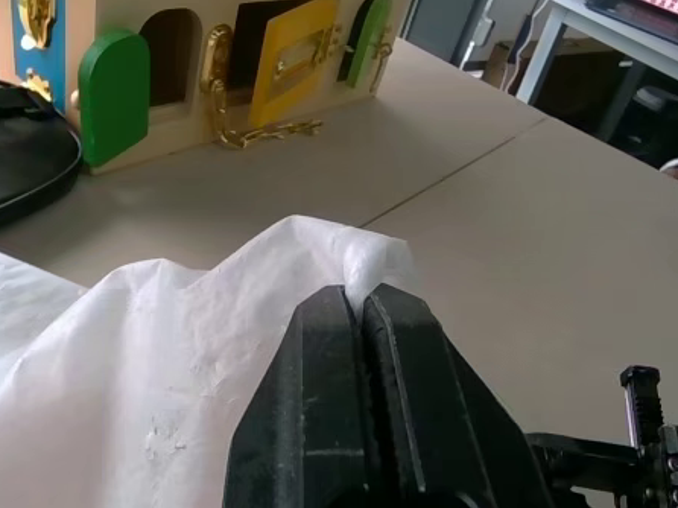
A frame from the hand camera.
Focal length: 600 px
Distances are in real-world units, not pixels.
How far off is point (286, 96) from point (307, 402)?
Answer:
roughly 423 mm
quick check: point (307, 402) or point (286, 96) closer to cam?
Answer:
point (307, 402)
Give me the depth of point (163, 5).
Answer:
roughly 342 mm
How far away from the viewer does point (572, 457) sit?
Answer:
roughly 194 mm
Of the two, point (154, 446) and point (104, 6), which is closest to the camera?
Answer:
point (154, 446)
Any idea how far point (104, 6) is from point (163, 5)?
Answer:
roughly 39 mm
Check whether the distance from the camera to point (139, 40) exceeds 200 mm. Yes or no?
Answer:
yes
